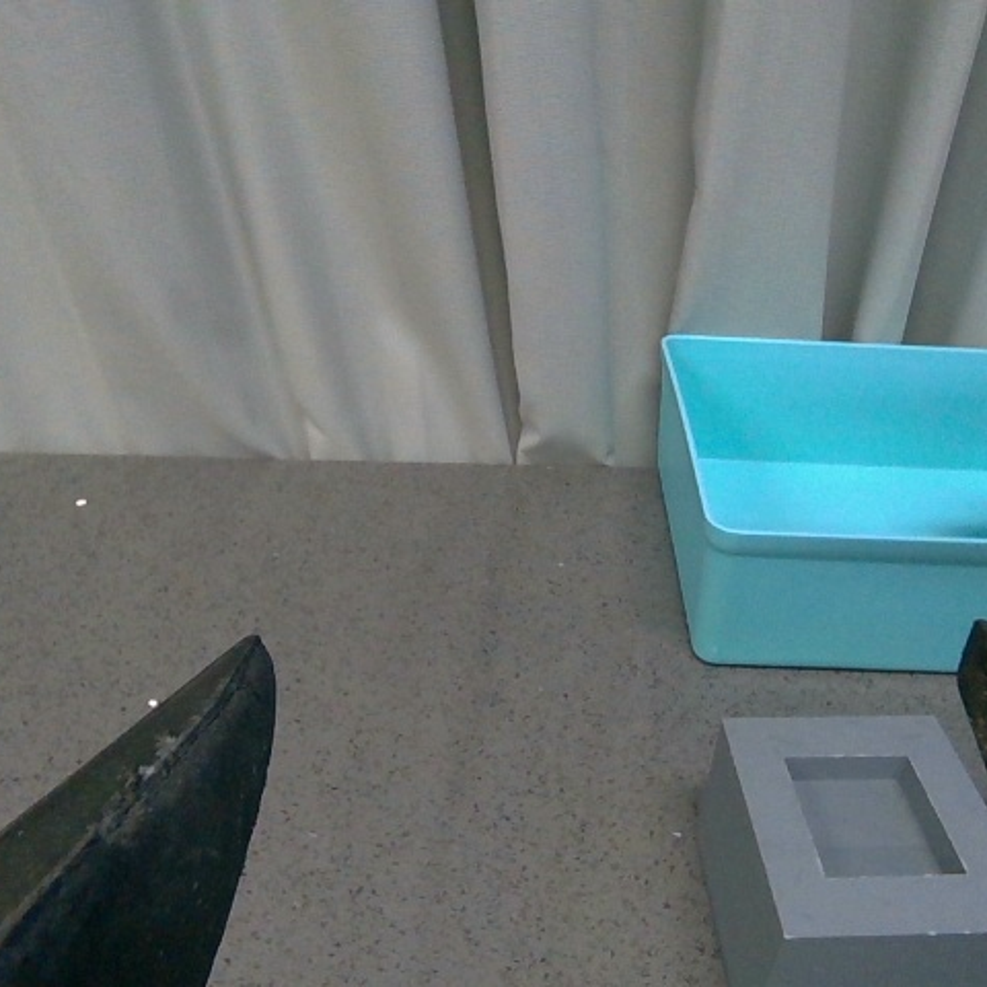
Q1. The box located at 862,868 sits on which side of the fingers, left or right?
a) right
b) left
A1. a

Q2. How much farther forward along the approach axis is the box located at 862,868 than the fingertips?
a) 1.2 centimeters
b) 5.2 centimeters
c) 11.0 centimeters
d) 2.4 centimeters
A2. c

